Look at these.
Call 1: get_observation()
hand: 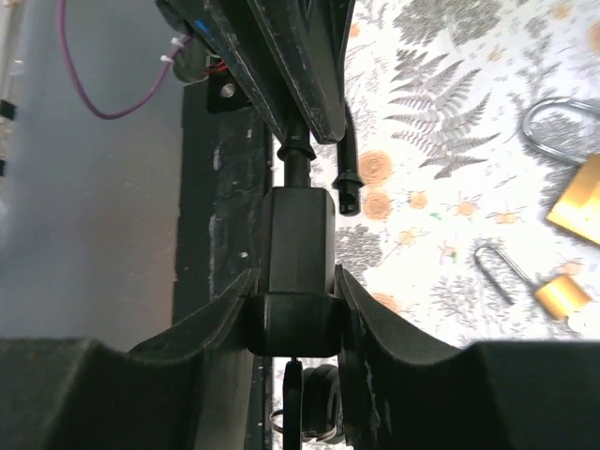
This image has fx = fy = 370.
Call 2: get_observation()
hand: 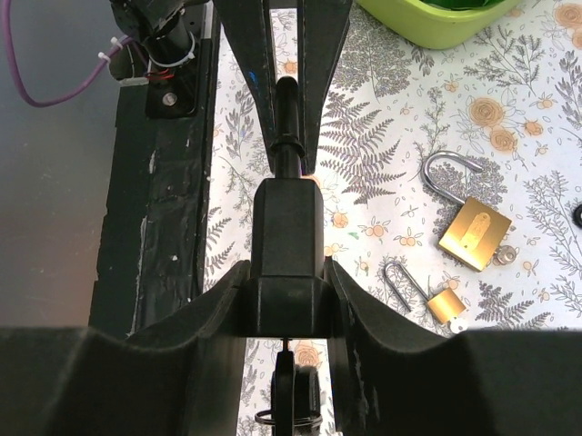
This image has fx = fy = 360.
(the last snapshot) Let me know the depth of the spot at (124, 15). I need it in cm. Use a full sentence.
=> The image puts the spot at (124, 15) at a depth of 38.8 cm.
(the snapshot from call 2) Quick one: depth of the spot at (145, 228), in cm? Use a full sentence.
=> The distance from the camera to the spot at (145, 228) is 42.6 cm.
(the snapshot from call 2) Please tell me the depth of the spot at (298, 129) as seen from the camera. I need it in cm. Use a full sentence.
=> From where the picture was taken, the spot at (298, 129) is about 13.9 cm away.
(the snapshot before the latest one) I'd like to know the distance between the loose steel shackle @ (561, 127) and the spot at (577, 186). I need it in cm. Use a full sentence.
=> As the crow flies, the loose steel shackle @ (561, 127) to the spot at (577, 186) is 6.3 cm.
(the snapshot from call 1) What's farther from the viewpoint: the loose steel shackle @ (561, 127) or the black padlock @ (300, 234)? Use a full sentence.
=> From the camera's viewpoint, the farther of the loose steel shackle @ (561, 127) and the black padlock @ (300, 234) is the loose steel shackle.
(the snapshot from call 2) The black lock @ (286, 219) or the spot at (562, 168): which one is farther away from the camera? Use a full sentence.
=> Ranking the black lock @ (286, 219) and the spot at (562, 168) by depth, the farther comes out as the spot at (562, 168).
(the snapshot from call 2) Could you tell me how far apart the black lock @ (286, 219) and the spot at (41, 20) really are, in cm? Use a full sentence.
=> The direct distance between the black lock @ (286, 219) and the spot at (41, 20) works out to 66.5 cm.
